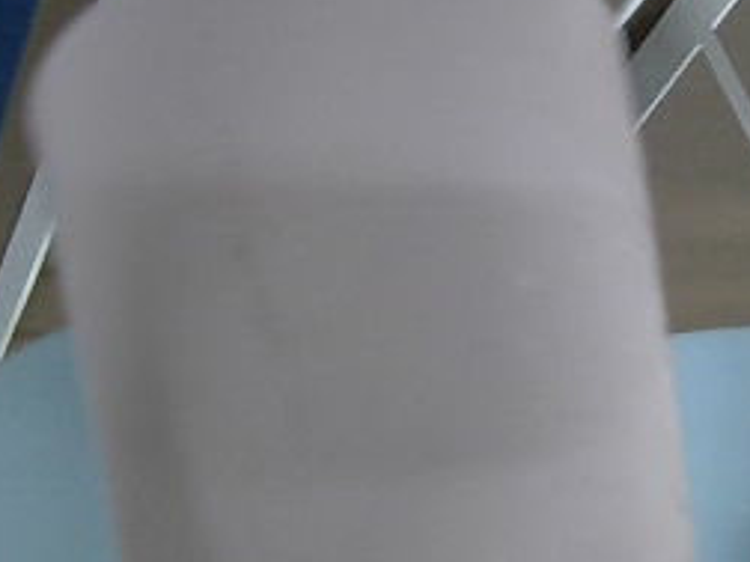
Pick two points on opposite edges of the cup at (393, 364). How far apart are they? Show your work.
True size ≈ 6.0 cm
Opposite edges: (94, 417), (663, 317)
Size in pixels = √((663 − 94)² + (417 − 317)²) = 578 px
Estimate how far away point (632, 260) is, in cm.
14.8
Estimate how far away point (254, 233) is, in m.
0.13
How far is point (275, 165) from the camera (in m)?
0.13
